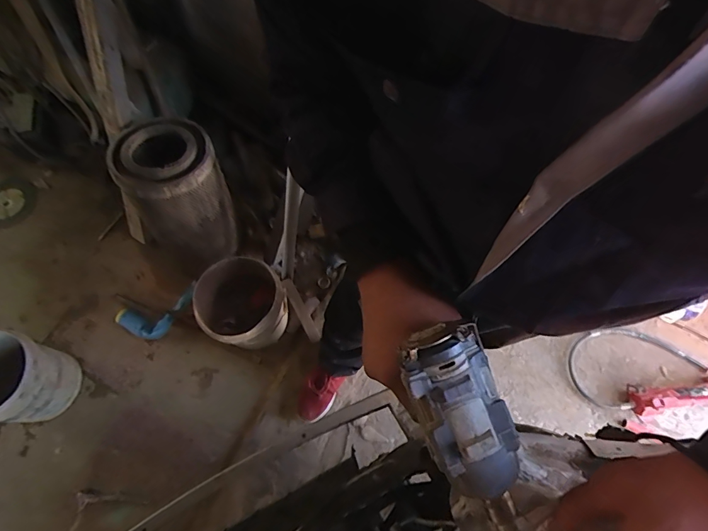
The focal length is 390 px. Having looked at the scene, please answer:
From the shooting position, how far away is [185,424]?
127.1 centimetres

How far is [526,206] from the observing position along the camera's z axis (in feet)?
0.760

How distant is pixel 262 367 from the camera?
134.7 centimetres

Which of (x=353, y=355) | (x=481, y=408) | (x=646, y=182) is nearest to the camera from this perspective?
(x=646, y=182)

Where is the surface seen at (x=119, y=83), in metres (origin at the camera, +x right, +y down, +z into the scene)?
(-0.666, -0.519, 1.121)

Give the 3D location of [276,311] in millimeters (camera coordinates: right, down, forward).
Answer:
(-239, 143, 1220)

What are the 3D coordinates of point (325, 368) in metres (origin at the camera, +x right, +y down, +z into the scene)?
(-0.082, 0.301, 1.149)

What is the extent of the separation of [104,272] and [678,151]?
5.922 ft

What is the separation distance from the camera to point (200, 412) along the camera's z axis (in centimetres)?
128.3

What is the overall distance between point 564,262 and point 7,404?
1.423m

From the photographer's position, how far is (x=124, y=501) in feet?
3.997

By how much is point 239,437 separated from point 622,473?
48.56 inches

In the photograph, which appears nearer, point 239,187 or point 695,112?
point 695,112

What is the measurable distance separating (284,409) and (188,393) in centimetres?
32.9

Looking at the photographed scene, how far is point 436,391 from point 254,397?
3.835 feet

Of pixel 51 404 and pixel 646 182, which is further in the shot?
pixel 51 404

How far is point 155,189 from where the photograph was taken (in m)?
1.100

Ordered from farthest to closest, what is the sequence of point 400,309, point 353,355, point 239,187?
point 239,187
point 353,355
point 400,309

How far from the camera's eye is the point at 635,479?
25.7 centimetres

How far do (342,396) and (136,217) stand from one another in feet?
3.141

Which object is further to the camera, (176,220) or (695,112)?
(176,220)

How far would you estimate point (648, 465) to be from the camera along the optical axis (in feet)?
0.855

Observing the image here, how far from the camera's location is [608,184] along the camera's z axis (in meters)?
0.206
